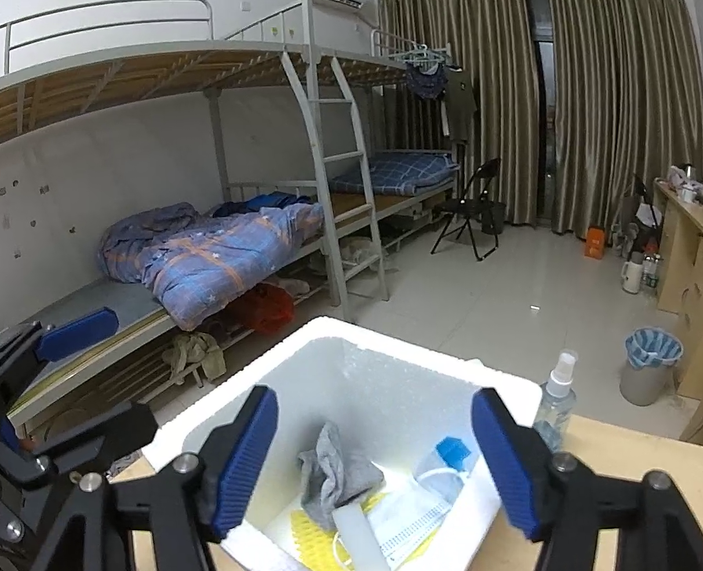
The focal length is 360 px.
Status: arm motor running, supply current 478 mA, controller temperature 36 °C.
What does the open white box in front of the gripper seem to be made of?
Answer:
It seems to be made of white polystyrene foam.
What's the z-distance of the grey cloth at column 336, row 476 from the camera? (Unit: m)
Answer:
0.24 metres.
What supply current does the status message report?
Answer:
The reported supply current is 478 mA.
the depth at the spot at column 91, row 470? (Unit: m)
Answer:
0.08 metres.
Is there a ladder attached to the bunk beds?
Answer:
Yes, there is.
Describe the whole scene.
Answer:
The photo shows a dormitory-style room with metal bunk beds along the left wall, long curtains at the back and a shiny tiled floor. In the foreground, gripper fingers with blue pads reach over an open white box on a table, with a few items inside it. A folding chair, a waste bin and a desk are further back in the room.
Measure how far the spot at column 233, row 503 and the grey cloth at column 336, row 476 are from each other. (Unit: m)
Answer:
0.19 metres.
